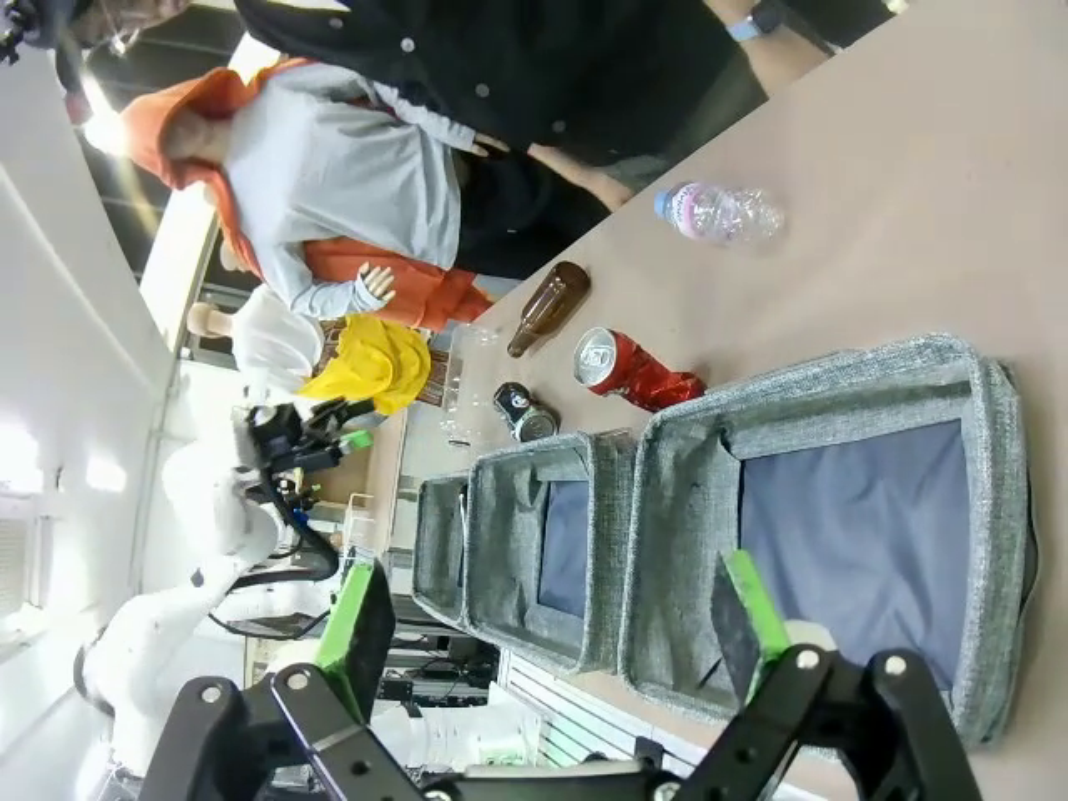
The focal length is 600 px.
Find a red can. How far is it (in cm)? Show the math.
Pixel: (634, 372)
Endpoints: (629, 401), (647, 351)
Size in the image = sqrt((647 - 629)^2 + (401 - 351)^2) = 53 px
Real size ≈ 4.6 cm
Depth = focal length * real size / size in the image = 600 * 4.6 / 53 = 52.1 cm
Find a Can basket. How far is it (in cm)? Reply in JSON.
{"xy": [801, 392], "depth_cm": 34.9}
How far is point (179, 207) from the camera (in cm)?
431.7
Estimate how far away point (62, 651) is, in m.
2.611
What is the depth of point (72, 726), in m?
2.603
